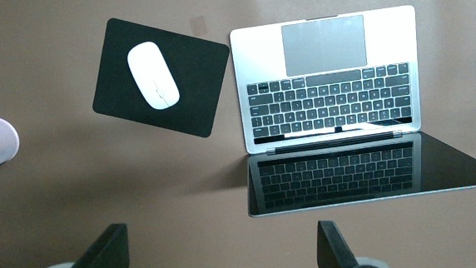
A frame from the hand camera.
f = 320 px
[request] For alignment with the keyboard located at (374, 93), what lateral step should the arm take, in cm?
[reply] Right: 22.6cm
[request] Range to the keyboard located at (374, 93), in cm?
[reply] 53.8cm
